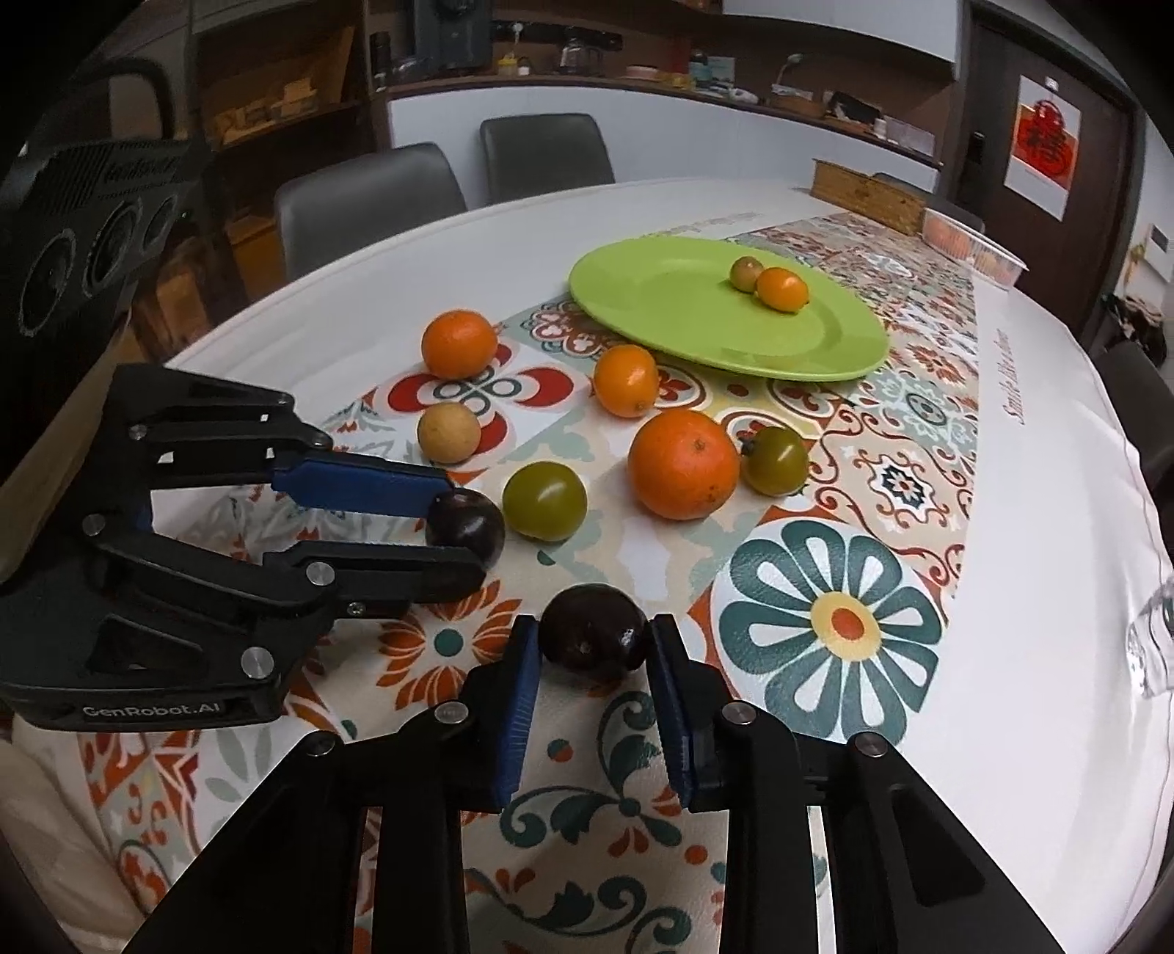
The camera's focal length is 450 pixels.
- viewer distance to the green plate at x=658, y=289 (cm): 28.7
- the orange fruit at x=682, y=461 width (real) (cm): 3.8
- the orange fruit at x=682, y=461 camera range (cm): 14.5
